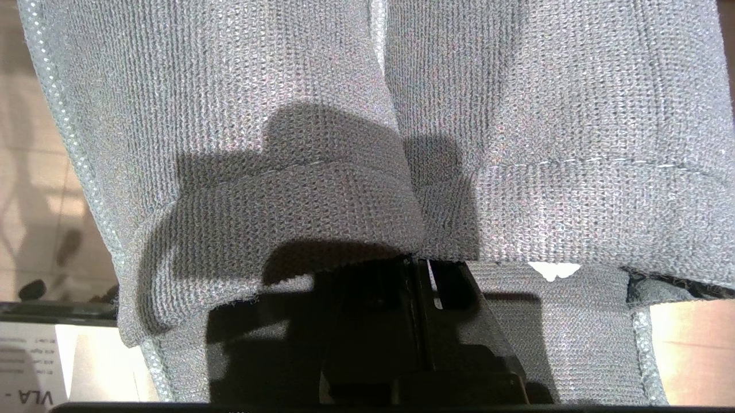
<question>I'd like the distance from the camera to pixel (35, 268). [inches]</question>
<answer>Estimated at 23.5 in.</answer>
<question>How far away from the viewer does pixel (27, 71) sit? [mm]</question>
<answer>Depth: 611 mm.</answer>
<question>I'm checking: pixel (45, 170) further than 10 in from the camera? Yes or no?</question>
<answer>Yes</answer>
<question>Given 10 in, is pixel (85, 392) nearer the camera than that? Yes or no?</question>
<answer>No</answer>
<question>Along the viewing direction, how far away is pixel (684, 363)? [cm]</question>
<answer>58.9 cm.</answer>
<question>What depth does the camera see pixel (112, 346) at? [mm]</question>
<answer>Estimated at 349 mm.</answer>
